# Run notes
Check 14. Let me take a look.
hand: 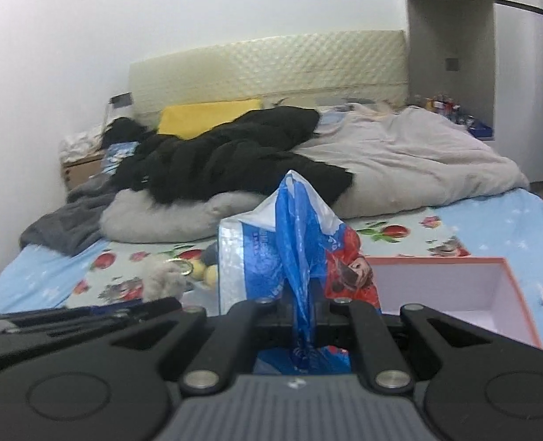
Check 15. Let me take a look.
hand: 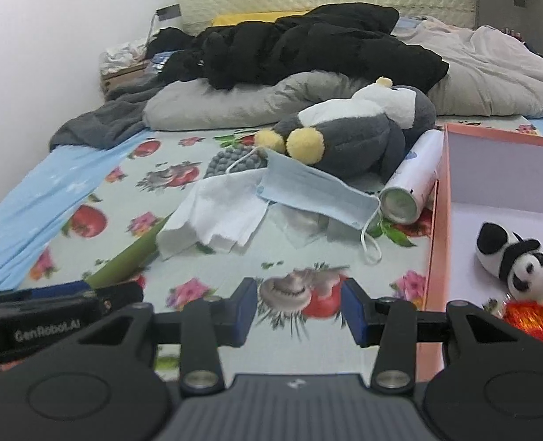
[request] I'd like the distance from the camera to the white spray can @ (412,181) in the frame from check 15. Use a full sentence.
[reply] The depth of the white spray can @ (412,181) in the frame from check 15 is 0.383 meters.
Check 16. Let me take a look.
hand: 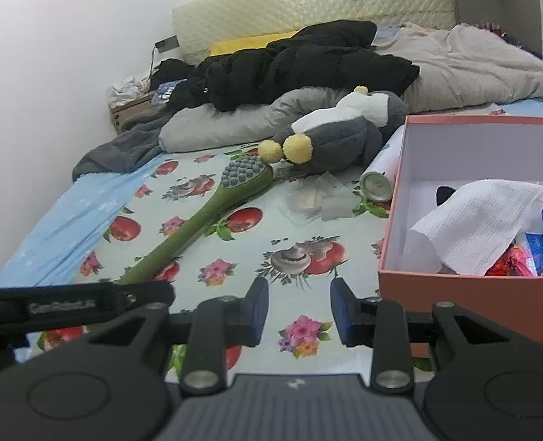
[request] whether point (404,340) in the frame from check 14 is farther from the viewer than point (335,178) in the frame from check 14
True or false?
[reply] False.
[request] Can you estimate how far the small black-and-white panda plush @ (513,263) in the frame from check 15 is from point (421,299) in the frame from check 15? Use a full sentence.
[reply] The vector from point (421,299) in the frame from check 15 to the small black-and-white panda plush @ (513,263) in the frame from check 15 has a length of 0.106 meters.
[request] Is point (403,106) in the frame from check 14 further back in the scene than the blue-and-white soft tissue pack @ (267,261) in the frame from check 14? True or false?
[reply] True.
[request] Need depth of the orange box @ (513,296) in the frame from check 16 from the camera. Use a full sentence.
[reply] Looking through the camera, the orange box @ (513,296) in the frame from check 16 is about 0.191 meters away.
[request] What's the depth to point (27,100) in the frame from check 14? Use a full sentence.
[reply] From the lens, point (27,100) in the frame from check 14 is about 1.406 meters away.
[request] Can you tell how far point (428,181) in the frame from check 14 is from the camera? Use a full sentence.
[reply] The distance between the lens and point (428,181) in the frame from check 14 is 0.843 meters.
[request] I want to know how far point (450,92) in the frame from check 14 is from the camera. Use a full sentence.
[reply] The distance between the lens and point (450,92) in the frame from check 14 is 1.909 meters.
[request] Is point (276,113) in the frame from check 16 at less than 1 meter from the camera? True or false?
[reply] True.
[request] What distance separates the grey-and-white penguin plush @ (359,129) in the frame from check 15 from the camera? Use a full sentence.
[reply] The camera sees the grey-and-white penguin plush @ (359,129) in the frame from check 15 at a depth of 0.419 meters.
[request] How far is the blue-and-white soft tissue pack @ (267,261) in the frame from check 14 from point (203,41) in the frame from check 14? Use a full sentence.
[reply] As the crow flies, the blue-and-white soft tissue pack @ (267,261) in the frame from check 14 to point (203,41) in the frame from check 14 is 2.133 meters.
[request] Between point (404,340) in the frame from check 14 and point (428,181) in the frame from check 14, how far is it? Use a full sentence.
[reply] Going straight from point (428,181) in the frame from check 14 to point (404,340) in the frame from check 14 covers 0.873 meters.
